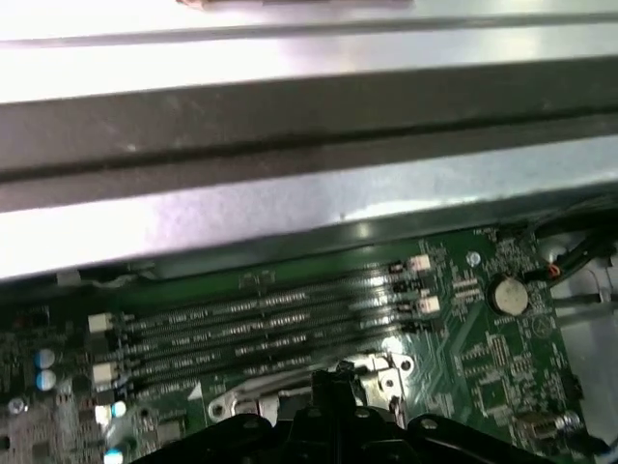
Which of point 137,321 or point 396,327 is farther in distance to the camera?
point 396,327

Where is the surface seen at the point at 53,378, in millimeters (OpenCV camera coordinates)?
(-109, 60, 162)

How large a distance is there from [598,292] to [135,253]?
28.9cm

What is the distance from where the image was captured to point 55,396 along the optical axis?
16.8cm

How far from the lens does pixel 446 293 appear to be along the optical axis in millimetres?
208

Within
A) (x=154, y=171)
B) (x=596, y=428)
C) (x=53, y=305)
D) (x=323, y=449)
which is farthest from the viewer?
(x=596, y=428)

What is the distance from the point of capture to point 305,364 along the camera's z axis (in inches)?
7.35

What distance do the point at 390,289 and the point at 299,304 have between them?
0.157 ft

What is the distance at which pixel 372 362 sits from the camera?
0.631 ft

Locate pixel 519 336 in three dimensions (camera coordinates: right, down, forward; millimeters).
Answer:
(118, 55, 211)

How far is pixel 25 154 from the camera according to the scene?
3.9 cm

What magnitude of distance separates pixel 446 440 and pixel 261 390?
0.350ft

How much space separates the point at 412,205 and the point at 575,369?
24.8cm

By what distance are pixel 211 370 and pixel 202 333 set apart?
0.059ft

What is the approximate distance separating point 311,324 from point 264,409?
4.5 centimetres

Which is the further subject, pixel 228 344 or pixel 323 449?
pixel 228 344

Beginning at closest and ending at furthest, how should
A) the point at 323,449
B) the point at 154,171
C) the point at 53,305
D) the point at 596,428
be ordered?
the point at 154,171
the point at 323,449
the point at 53,305
the point at 596,428

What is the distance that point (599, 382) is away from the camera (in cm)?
23.0

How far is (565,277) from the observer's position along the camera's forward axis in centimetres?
23.2

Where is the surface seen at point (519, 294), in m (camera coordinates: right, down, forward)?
(0.116, 0.031, 0.208)

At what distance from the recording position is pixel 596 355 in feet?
0.76

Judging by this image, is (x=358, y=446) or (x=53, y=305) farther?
(x=53, y=305)

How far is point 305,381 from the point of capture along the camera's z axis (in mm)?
184
